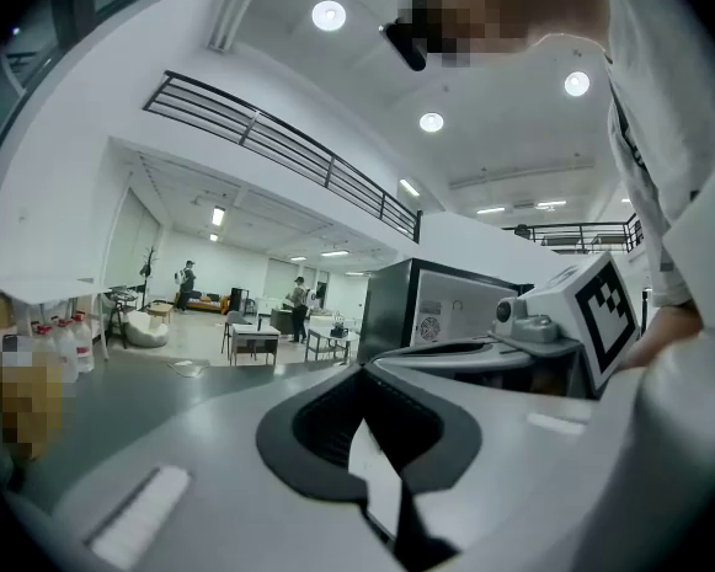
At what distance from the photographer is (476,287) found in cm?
47.0

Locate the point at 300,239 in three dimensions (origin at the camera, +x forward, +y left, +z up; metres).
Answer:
(4.754, 1.523, 1.243)

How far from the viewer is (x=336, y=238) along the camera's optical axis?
14.476 ft

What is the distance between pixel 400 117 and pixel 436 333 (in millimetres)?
5694

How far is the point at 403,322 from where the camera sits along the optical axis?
393mm

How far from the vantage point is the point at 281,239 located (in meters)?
4.98

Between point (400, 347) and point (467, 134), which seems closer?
point (400, 347)

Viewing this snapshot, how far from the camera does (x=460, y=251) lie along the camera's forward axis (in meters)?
4.14

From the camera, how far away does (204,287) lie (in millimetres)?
5628

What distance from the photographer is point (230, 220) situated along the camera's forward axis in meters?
3.84

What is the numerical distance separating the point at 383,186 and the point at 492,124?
3.57 metres

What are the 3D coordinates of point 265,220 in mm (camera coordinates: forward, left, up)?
(3678, 2032, 1406)

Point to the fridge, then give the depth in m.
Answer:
[447,313], 0.656 m

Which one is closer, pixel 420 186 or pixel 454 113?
pixel 454 113

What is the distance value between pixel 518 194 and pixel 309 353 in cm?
885.8

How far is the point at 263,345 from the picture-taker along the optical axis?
2.61 m

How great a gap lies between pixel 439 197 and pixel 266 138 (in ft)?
19.65

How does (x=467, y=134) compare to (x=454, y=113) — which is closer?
(x=454, y=113)
